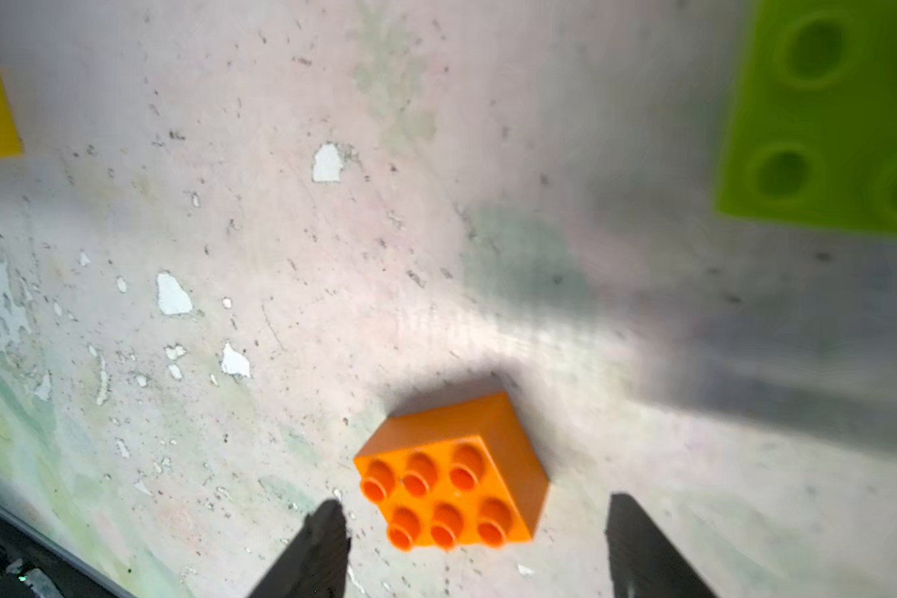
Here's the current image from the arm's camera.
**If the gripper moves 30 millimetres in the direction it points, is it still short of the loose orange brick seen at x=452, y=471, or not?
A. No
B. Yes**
A

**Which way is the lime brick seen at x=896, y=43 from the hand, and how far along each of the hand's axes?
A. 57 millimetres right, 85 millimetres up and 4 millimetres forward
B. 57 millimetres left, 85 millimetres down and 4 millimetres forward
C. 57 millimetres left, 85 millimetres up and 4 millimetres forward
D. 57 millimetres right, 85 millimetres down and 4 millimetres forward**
A

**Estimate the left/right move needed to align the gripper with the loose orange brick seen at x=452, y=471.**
4 millimetres left

